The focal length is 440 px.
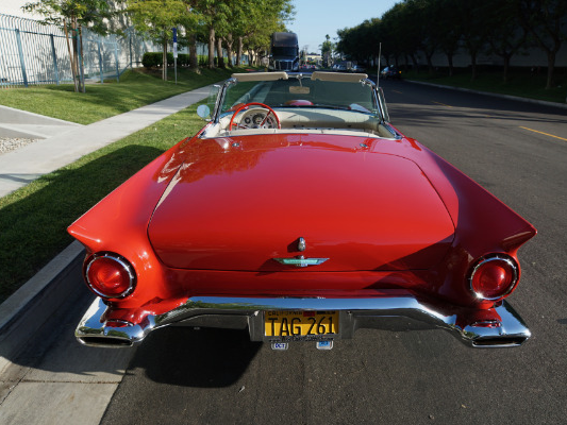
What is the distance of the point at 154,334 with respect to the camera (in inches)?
107

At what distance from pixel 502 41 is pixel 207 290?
31988 mm

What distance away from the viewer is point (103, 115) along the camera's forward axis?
1092 centimetres

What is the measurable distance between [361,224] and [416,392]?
3.17ft

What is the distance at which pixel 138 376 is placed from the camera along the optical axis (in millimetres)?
2343

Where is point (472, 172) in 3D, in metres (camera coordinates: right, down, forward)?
(2.81, -0.59, 6.45)

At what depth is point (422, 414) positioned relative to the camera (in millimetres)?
2060

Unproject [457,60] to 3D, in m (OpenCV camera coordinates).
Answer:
(18.45, -16.14, 45.94)

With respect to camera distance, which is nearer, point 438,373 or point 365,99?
point 438,373

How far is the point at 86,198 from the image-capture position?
4630 millimetres

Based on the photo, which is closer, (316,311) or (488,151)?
(316,311)

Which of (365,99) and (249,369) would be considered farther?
(365,99)

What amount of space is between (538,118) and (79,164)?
1353 cm

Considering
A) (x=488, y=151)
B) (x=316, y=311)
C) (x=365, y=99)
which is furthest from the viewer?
(x=488, y=151)

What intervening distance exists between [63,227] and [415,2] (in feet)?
152

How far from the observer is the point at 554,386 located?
2221mm

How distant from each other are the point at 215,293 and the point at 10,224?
287 centimetres

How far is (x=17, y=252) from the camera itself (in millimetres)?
3364

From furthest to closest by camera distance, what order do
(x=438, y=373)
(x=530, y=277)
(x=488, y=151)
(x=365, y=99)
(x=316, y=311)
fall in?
(x=488, y=151), (x=365, y=99), (x=530, y=277), (x=438, y=373), (x=316, y=311)

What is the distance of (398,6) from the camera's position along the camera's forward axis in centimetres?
5378

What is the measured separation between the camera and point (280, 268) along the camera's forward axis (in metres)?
1.89

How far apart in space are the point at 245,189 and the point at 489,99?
22.3 metres

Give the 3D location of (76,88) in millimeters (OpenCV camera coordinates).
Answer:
(-6469, -3869, 13899)
